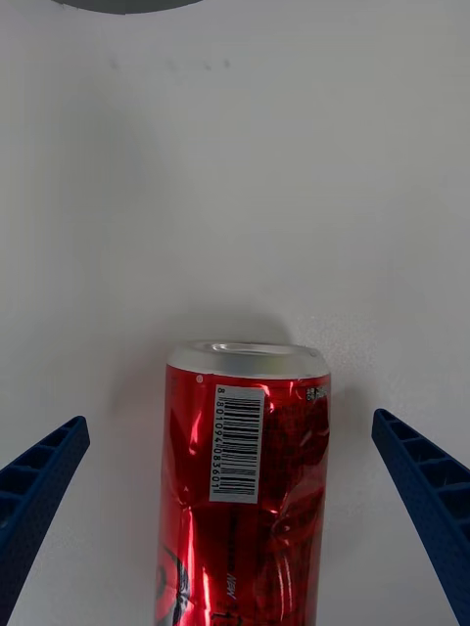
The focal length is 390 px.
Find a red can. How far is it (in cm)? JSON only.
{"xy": [245, 489], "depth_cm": 10.3}
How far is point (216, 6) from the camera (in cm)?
15.4
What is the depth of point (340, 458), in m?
0.152
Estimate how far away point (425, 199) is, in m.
0.156
